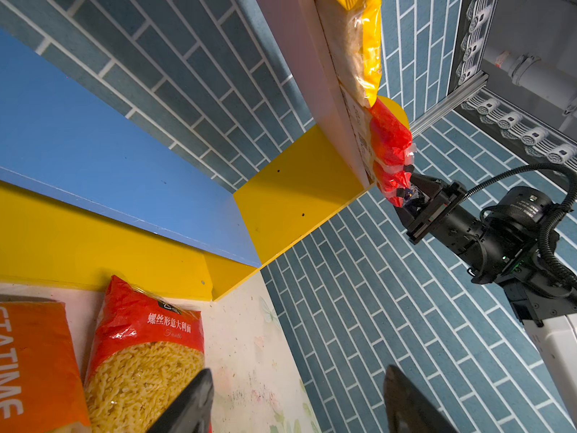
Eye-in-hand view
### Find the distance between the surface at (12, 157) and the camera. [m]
approx. 0.210 m

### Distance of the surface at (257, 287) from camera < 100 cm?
yes

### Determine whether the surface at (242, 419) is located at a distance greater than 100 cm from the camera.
no

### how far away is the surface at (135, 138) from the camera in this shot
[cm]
approx. 38.5 cm

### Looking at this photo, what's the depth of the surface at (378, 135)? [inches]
approx. 9.9 in

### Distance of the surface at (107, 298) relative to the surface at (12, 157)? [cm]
approx. 18.2 cm

